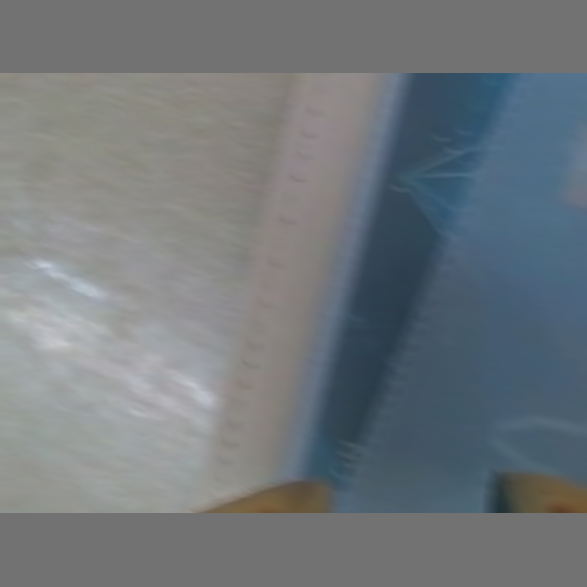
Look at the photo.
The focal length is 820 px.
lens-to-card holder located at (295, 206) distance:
0.113 m.
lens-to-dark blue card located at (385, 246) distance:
0.108 m.
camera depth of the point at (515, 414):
0.107 m.
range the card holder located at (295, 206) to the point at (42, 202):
0.039 m.
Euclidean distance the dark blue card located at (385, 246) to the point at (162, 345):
0.039 m.
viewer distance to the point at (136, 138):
0.120 m.
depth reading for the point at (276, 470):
0.121 m.
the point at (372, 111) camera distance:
0.106 m.
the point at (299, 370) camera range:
0.116 m.
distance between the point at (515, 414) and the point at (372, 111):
0.044 m.
